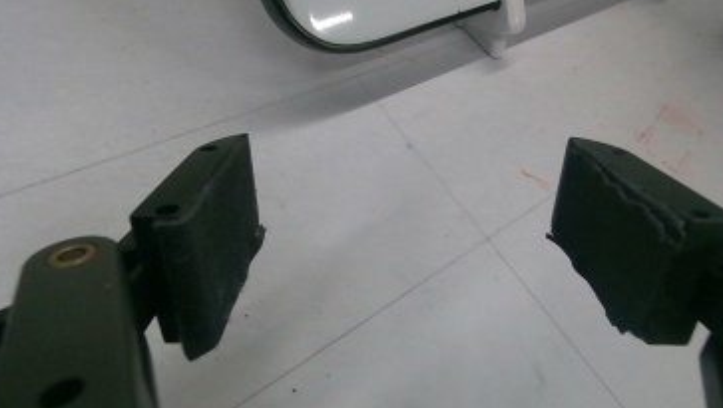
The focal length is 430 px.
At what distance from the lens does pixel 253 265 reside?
0.14m

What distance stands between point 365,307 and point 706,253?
9.6 cm

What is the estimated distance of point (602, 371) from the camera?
147mm

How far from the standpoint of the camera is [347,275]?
0.15m

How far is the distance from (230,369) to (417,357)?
0.187 feet

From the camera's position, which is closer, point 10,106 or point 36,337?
point 36,337

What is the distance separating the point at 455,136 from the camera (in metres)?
0.19

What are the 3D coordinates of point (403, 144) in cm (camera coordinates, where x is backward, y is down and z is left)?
(-18.1, -2.5, -1.8)

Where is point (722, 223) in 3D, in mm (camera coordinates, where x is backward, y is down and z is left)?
(-68, 3, -59)

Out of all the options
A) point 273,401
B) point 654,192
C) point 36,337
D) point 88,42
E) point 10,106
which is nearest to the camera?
point 36,337

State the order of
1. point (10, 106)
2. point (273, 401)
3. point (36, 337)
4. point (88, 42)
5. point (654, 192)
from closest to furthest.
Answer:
1. point (36, 337)
2. point (654, 192)
3. point (273, 401)
4. point (10, 106)
5. point (88, 42)

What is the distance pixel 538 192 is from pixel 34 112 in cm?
19.4

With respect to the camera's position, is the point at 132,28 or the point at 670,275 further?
the point at 132,28

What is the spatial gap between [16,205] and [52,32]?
0.257ft

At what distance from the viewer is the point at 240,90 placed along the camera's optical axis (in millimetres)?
178

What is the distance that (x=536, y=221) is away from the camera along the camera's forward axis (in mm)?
175

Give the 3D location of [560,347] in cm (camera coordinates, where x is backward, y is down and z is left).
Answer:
(-14.9, 5.1, -7.0)

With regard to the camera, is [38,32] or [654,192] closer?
[654,192]

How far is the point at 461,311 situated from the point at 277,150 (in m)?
0.09

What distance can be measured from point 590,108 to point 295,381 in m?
0.19

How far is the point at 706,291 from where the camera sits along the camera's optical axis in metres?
0.07

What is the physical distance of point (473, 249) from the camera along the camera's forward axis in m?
0.16

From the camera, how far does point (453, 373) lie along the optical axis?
13.7 centimetres
